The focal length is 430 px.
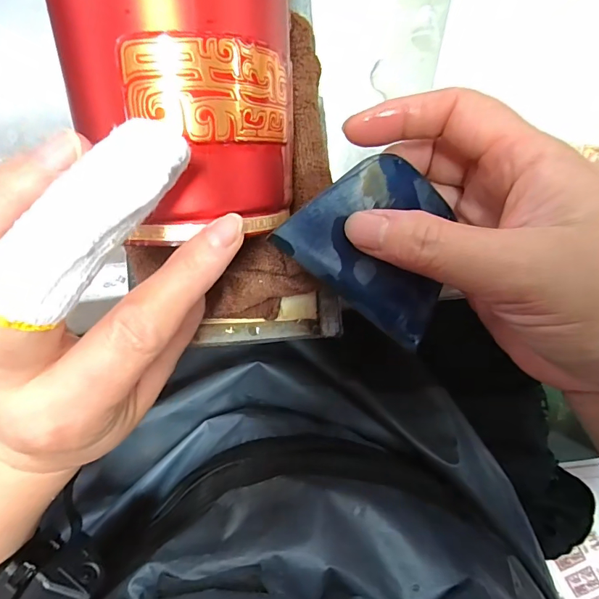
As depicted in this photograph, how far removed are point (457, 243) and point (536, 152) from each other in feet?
0.138

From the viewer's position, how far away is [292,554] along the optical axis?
0.698ft

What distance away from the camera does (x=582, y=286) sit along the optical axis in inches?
5.13

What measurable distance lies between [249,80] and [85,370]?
103mm

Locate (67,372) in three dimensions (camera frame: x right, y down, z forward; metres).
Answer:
(-0.069, 0.022, 0.128)

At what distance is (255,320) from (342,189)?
93 mm

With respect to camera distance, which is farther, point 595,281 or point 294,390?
point 294,390

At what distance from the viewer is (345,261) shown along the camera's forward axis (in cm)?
16.8

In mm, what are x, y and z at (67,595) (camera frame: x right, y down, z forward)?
(-114, 146, 212)

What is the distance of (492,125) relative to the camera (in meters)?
0.155

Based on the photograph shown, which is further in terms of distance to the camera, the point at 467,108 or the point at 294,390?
the point at 294,390

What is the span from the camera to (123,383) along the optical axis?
13.2 cm

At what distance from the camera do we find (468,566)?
228mm

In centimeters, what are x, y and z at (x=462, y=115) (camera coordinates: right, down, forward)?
(6.0, -6.8, 15.9)

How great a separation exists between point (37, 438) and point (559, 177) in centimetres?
18.5

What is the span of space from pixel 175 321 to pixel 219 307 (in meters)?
0.080

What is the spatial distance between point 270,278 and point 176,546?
0.162 metres

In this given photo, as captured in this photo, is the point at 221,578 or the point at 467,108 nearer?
the point at 467,108

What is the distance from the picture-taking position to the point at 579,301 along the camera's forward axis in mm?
131

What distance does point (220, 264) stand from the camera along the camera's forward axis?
0.455ft

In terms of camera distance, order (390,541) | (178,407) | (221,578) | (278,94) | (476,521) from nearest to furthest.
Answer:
(278,94) → (221,578) → (390,541) → (476,521) → (178,407)

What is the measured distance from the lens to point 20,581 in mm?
217

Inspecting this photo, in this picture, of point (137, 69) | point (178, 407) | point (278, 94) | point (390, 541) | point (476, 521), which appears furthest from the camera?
point (178, 407)
